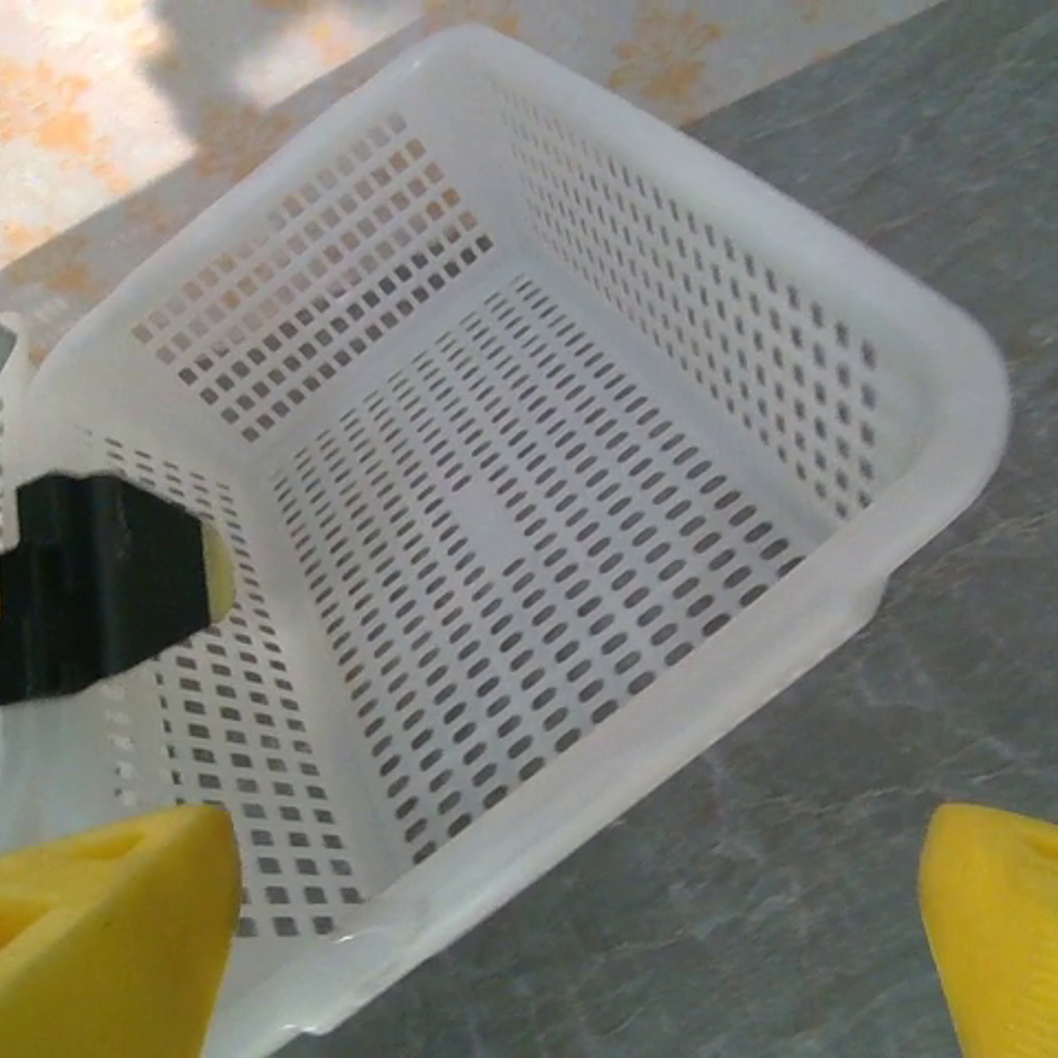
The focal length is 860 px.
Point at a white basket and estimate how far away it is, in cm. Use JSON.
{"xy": [560, 435], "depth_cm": 36.0}
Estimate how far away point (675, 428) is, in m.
0.335
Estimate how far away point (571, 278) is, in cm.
40.2
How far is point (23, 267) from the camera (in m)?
0.495
